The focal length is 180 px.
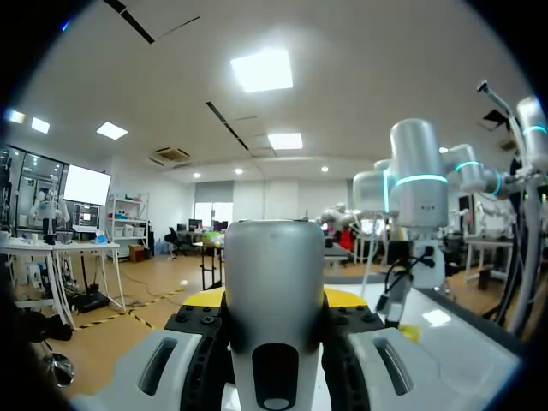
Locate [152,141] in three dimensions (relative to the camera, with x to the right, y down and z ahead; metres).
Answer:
(-2.528, -1.413, 2.819)

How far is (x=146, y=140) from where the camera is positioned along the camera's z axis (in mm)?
2721

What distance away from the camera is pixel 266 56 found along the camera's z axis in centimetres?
128.1

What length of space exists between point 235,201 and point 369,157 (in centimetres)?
386.5

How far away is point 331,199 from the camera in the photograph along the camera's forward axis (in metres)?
4.873

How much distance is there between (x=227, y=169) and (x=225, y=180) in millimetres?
834

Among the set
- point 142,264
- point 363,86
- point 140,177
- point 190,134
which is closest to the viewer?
point 363,86

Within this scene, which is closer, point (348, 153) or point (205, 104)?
point (205, 104)

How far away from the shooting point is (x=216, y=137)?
3.077m

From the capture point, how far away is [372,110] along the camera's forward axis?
2107mm

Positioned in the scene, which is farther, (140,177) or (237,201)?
(237,201)

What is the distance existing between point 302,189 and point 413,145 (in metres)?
4.879

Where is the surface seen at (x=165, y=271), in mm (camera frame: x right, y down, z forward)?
(-2225, 1191, 2950)

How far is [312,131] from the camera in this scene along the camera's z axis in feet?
9.546

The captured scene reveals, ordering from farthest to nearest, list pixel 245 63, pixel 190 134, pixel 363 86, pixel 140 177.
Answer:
1. pixel 140 177
2. pixel 190 134
3. pixel 363 86
4. pixel 245 63

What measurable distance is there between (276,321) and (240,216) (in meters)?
5.276

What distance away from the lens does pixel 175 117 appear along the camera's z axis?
87.54 inches

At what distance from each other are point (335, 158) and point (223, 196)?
3396 mm

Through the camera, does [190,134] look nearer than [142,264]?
Yes

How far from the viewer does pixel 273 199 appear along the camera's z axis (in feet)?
16.864

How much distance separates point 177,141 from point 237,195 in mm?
2592

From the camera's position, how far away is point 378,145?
310.6 centimetres

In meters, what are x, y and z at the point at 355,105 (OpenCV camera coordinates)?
(1.092, -1.494, 2.071)
